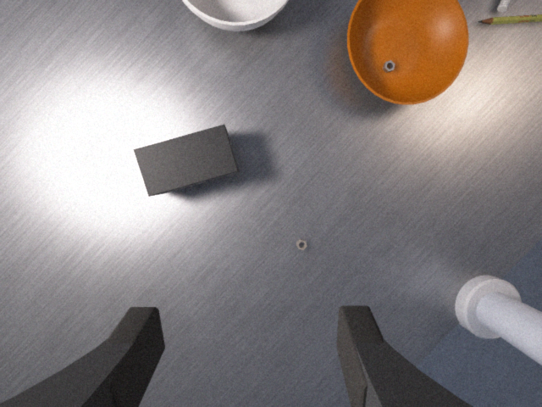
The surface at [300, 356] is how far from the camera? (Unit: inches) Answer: 16.9 in
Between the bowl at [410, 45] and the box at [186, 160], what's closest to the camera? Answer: the box
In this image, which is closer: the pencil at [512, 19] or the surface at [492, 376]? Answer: the pencil at [512, 19]
